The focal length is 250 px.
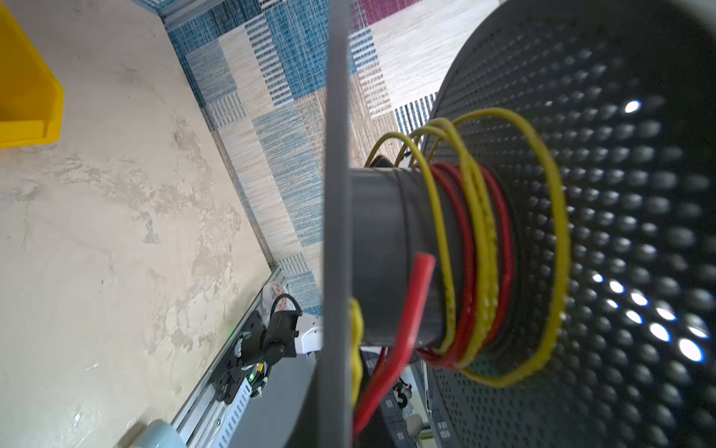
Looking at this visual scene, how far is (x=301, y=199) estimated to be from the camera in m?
0.795

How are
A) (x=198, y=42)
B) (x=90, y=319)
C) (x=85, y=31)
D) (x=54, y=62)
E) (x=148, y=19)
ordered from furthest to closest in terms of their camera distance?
(x=198, y=42) > (x=148, y=19) > (x=85, y=31) > (x=54, y=62) > (x=90, y=319)

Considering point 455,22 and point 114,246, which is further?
point 455,22

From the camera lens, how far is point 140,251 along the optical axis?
0.420m

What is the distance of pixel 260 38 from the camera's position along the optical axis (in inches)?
26.85

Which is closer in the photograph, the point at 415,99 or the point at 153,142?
the point at 153,142

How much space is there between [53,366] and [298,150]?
61.4cm

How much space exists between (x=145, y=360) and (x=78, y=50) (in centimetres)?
48.5

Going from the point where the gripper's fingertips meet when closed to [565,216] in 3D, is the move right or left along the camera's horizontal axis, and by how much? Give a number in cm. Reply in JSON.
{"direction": "right", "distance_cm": 5.9}

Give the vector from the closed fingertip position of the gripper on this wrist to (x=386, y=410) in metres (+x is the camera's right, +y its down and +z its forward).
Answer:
(0.141, 0.541, 0.721)

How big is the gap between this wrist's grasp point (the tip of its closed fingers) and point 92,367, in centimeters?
41.0

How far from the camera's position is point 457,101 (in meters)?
0.128

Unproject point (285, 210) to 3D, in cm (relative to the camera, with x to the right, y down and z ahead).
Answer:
(-18.9, -1.7, 81.1)

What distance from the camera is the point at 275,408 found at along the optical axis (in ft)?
2.048

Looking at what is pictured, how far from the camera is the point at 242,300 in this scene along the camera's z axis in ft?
2.056

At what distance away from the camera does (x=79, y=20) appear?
1.421 ft

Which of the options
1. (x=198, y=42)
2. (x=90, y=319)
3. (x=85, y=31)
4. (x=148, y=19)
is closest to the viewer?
(x=90, y=319)

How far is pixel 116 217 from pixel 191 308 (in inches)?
7.74

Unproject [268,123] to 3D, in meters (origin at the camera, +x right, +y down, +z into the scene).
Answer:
(-0.222, -0.256, 0.742)

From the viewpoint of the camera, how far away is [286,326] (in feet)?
1.698

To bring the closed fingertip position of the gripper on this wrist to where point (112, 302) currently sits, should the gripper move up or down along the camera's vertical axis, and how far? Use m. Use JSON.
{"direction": "down", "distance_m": 0.065}

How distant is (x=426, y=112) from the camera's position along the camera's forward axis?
26.89 inches

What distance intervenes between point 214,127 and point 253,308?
513 mm

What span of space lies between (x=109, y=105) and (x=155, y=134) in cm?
8.4

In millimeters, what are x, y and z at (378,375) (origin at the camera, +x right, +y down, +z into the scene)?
(10, 41, 68)

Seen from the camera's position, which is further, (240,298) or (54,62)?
(240,298)

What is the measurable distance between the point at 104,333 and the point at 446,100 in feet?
1.578
